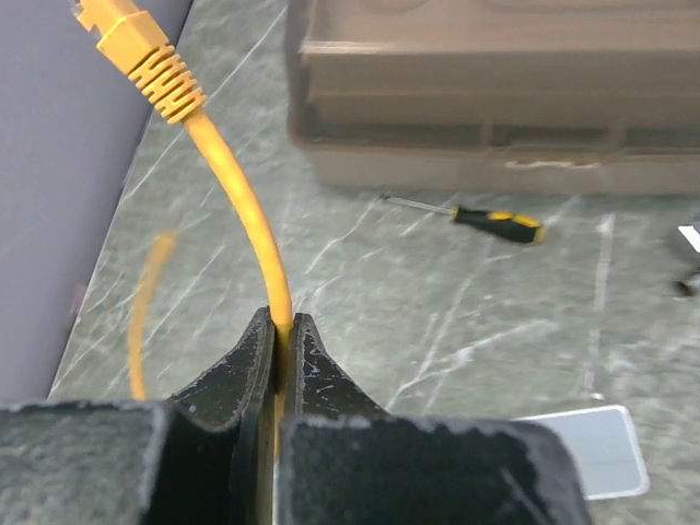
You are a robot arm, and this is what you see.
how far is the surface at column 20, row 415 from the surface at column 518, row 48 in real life 33.1cm
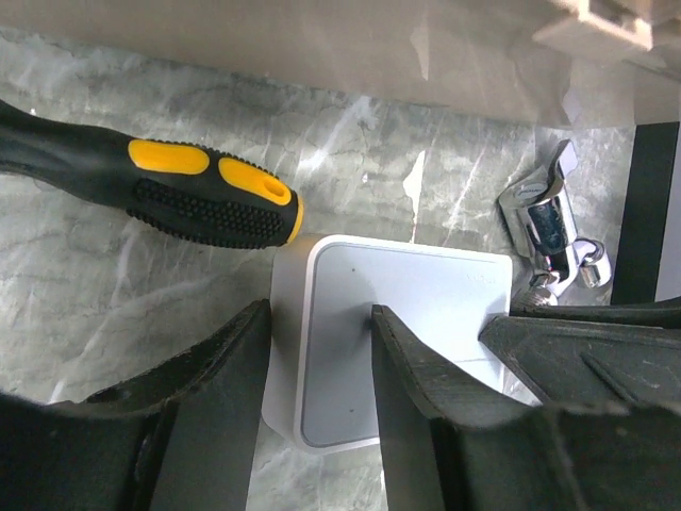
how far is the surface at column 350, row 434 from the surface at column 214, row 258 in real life 7.2cm
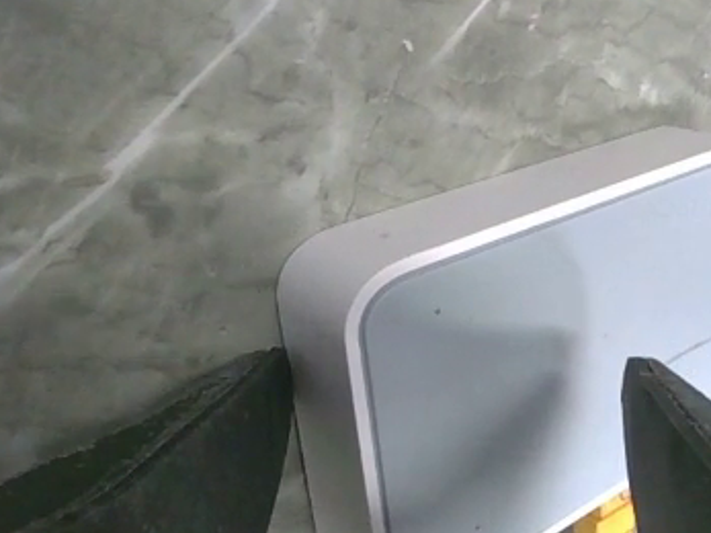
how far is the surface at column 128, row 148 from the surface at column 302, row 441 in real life 6.1cm
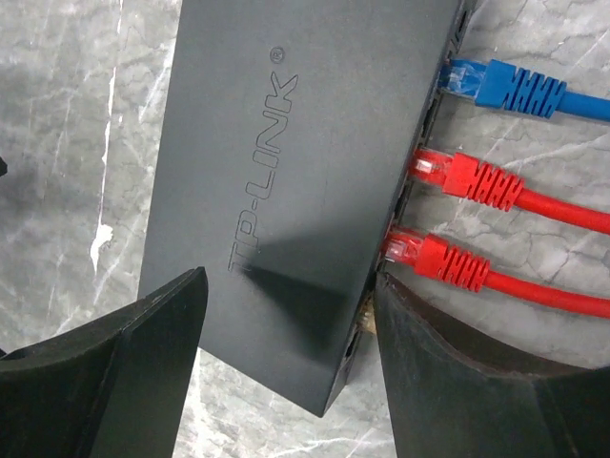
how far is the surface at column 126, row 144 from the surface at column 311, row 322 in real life 13.7cm
